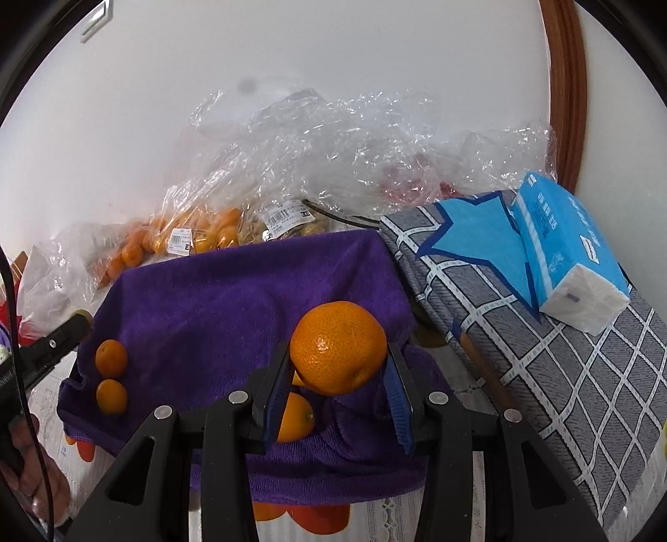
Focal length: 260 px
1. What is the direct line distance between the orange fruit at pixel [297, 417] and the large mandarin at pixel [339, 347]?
Taking depth into account, the orange fruit at pixel [297, 417] and the large mandarin at pixel [339, 347] are 0.061 metres apart.
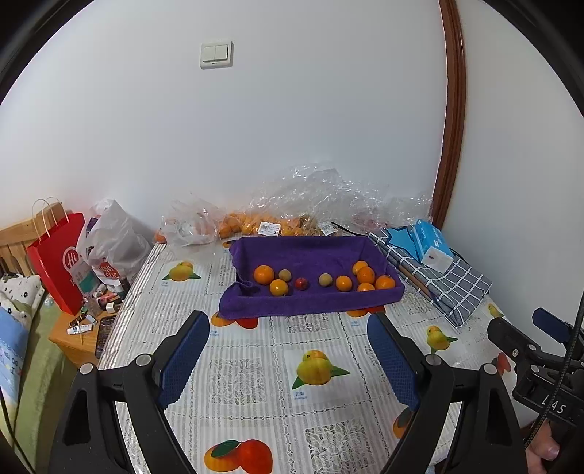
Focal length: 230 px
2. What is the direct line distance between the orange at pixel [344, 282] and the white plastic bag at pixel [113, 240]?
Taking depth into account, the orange at pixel [344, 282] and the white plastic bag at pixel [113, 240] are 0.602 metres apart.
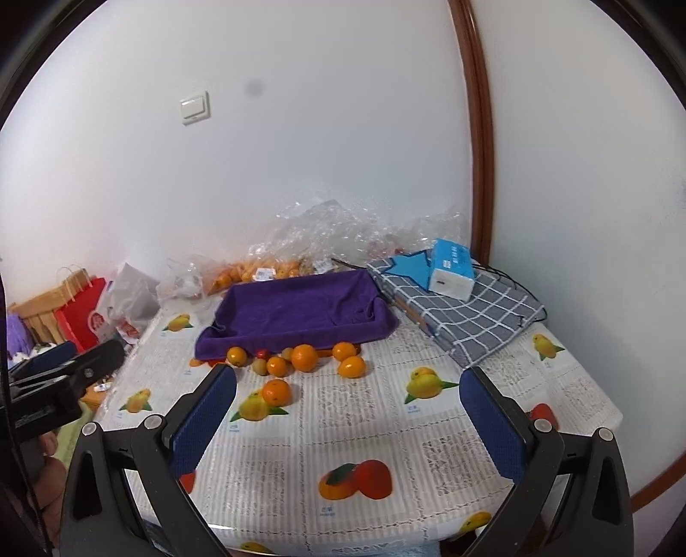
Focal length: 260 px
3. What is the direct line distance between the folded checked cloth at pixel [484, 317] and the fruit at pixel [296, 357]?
Taking depth into account, the folded checked cloth at pixel [484, 317] and the fruit at pixel [296, 357] are 0.343 metres apart.
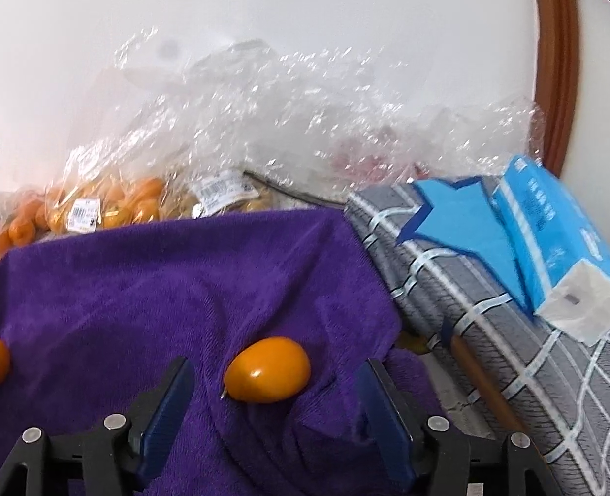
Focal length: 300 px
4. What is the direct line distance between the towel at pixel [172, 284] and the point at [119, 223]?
Taking depth into account, the towel at pixel [172, 284] and the point at [119, 223] are 0.108 metres apart.
